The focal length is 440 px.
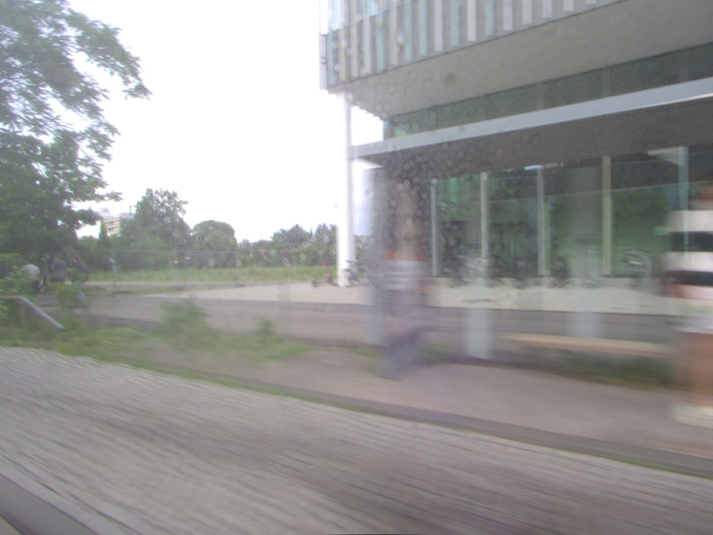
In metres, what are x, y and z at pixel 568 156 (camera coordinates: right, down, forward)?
(2.27, -1.14, 4.62)

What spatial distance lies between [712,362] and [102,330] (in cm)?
954

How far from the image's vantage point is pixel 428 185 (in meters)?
5.65

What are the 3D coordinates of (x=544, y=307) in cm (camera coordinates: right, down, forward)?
(446, 91, 1016)

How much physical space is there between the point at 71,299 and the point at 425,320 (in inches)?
315

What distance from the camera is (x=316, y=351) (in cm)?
649

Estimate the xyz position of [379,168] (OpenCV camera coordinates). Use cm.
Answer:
(26, -102, 471)

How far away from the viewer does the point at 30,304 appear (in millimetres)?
10831

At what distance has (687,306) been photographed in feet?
10.8

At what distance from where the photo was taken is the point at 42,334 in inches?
363

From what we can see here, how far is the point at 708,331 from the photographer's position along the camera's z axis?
325 cm

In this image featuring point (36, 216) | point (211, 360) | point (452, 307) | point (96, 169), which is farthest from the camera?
point (36, 216)

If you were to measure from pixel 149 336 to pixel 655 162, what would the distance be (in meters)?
8.39

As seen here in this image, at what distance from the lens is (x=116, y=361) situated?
22.4 feet

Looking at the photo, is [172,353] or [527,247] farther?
[172,353]

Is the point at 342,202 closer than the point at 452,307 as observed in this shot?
No

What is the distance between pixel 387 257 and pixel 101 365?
4.71 meters

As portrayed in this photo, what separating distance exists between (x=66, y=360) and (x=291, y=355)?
3.76 m

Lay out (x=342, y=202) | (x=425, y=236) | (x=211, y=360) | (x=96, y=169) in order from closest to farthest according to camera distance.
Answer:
(x=425, y=236) → (x=211, y=360) → (x=342, y=202) → (x=96, y=169)

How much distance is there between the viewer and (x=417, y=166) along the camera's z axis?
513 centimetres

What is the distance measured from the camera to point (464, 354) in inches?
234

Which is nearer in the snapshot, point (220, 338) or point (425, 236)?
point (425, 236)

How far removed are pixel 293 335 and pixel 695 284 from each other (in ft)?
19.8
